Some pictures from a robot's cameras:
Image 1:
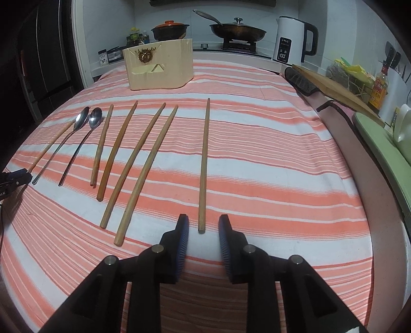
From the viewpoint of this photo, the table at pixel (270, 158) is 158 mm away.
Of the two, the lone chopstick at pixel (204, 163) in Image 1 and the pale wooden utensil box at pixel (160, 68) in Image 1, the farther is the pale wooden utensil box.
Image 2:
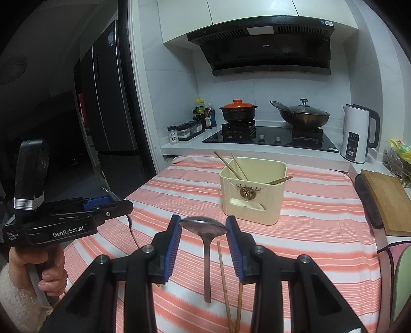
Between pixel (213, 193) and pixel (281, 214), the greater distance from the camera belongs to pixel (213, 193).
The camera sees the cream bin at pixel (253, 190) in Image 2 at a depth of 314 mm.
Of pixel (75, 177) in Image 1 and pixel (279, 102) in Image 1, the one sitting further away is pixel (279, 102) in Image 1.
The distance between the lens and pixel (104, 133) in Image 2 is 1051 mm.
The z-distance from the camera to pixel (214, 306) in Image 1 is 76 mm.
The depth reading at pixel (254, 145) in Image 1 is 172 mm.
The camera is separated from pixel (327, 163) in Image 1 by 147 mm.
